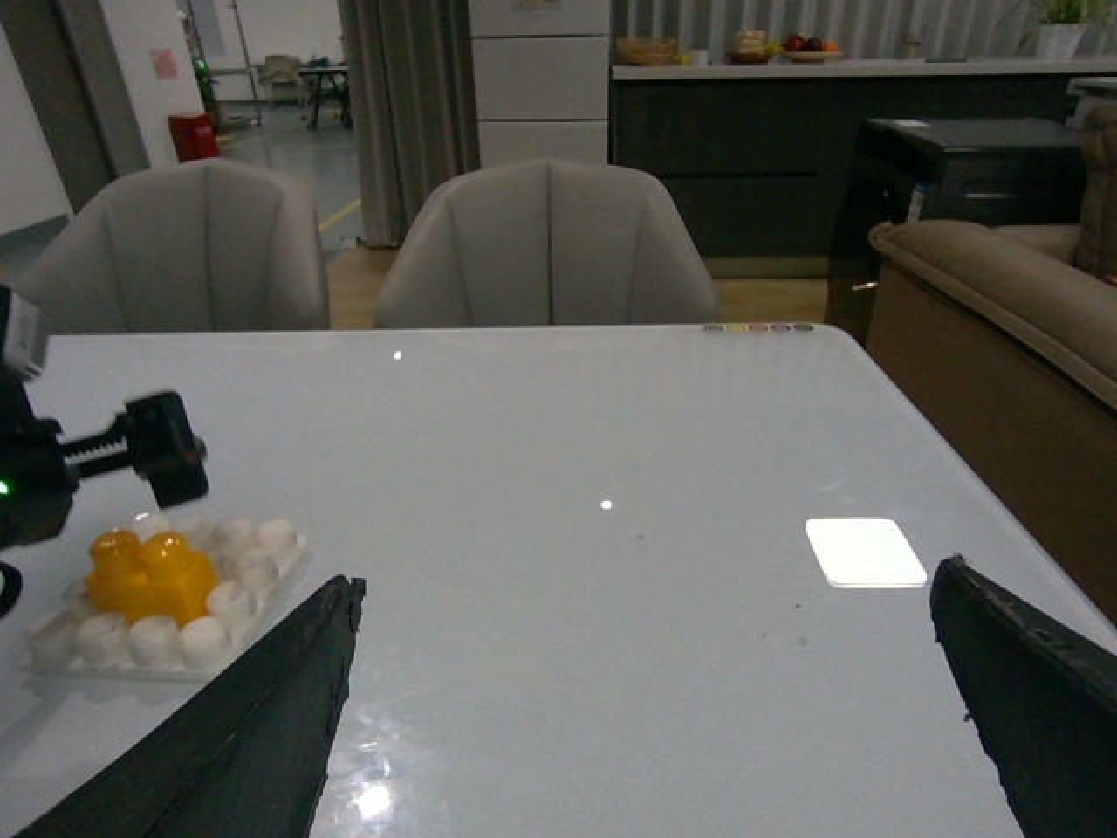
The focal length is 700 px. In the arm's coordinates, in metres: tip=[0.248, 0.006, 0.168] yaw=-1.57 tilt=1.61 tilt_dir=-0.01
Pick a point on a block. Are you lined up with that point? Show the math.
Block: at (150, 573)
Where the gripper would land if lowered straight down: below the picture
Gap right in the picture ≈ -0.257 m
Gap up in the picture ≈ 0.245 m
Picture right, in the arm's axes = (cos(yaw), sin(yaw)) = (cos(-1.57), sin(-1.57)) = (0.001, -1.000)
Picture up, in the arm's axes = (-sin(yaw), cos(yaw)) = (1.000, 0.001)
Move = gap right × picture right + gap up × picture up = -0.257 × (0.001, -1.000) + 0.245 × (1.000, 0.001) = (0.245, 0.257) m
New position = tip + move = (0.248, 0.006) + (0.245, 0.257) = (0.493, 0.263) m
Distance to move = √(0.245² + 0.257²) = 0.355 m
Lined up (within 0.02 m)? 0.355 ≥ 0.02, so no
